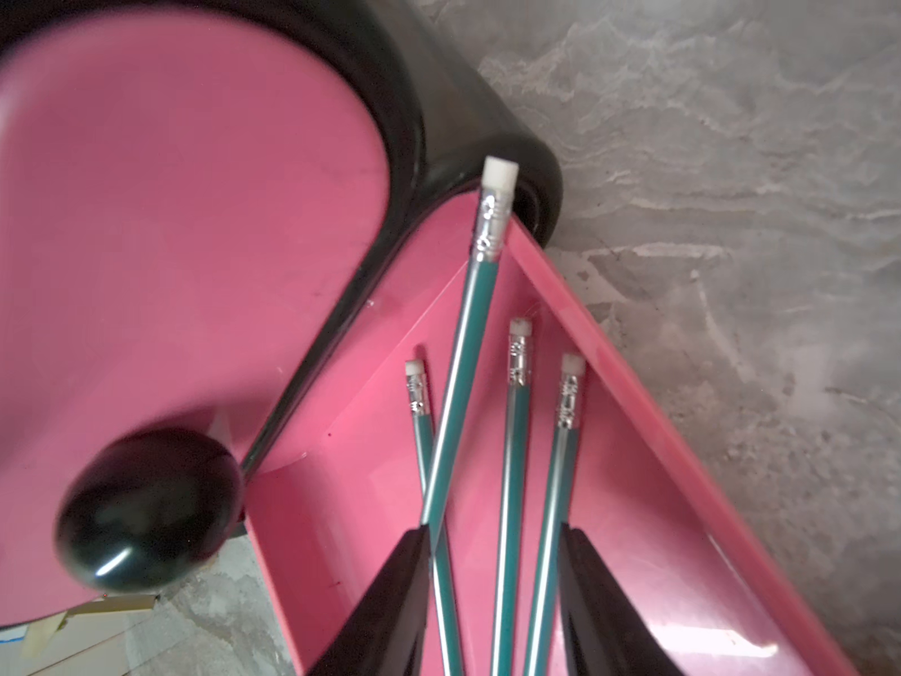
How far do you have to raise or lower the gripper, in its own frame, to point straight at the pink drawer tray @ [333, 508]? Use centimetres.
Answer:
down by 5.5 cm
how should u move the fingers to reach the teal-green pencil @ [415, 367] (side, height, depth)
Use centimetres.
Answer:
left by 3.2 cm, then up by 1.5 cm, then forward by 5.7 cm
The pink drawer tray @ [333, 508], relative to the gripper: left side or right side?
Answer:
left
